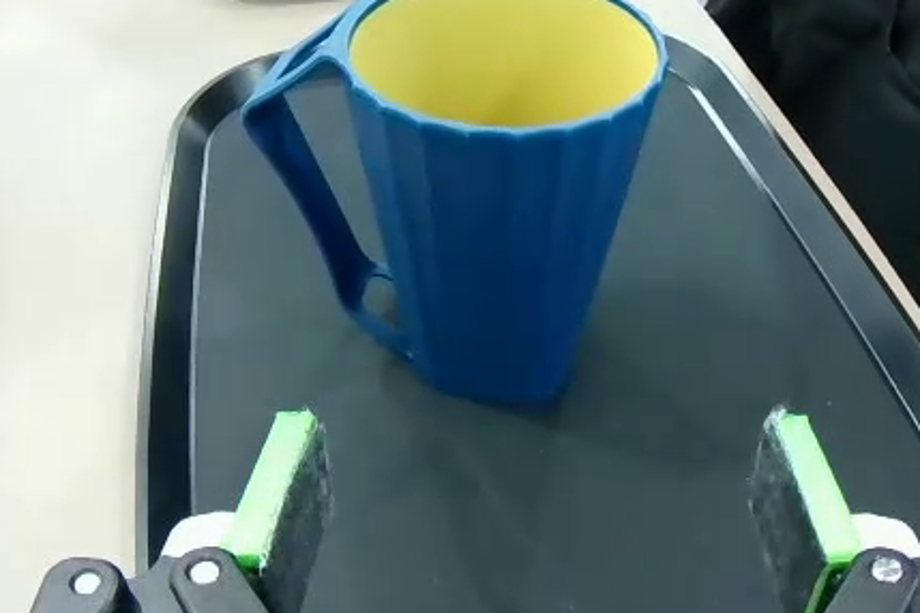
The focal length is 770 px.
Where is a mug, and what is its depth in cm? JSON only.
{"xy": [492, 183], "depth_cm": 16.7}
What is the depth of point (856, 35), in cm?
42.3
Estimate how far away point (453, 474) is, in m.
0.23
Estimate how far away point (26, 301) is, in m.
0.26
